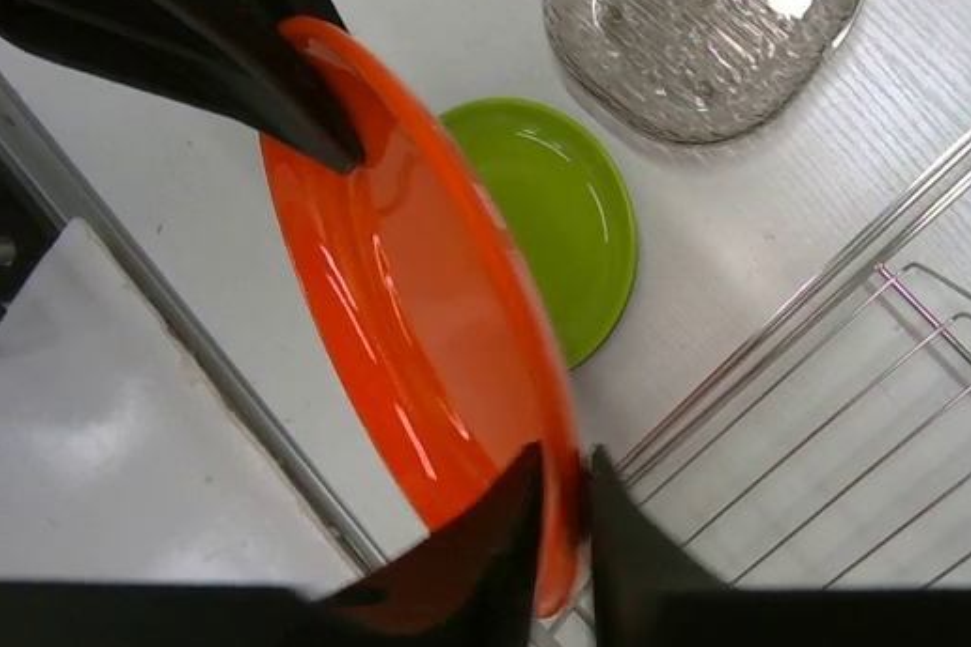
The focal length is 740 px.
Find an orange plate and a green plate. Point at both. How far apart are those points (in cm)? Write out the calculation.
Orange plate: at (414, 277), depth ≈ 20.2 cm
Green plate: at (561, 196), depth ≈ 39.2 cm
Difference in the image plane ≈ 7.6 cm
Depth difference = 39.2 - 20.2 = 19.0 cm
Straight-line distance = √(difference in the image plane² + depth difference²) = √(7.6² + 19.0²) = 20.5 cm
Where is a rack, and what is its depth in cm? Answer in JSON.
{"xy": [962, 412], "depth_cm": 35.9}
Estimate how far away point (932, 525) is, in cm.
36.8
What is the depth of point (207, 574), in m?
0.495
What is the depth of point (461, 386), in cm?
20.7
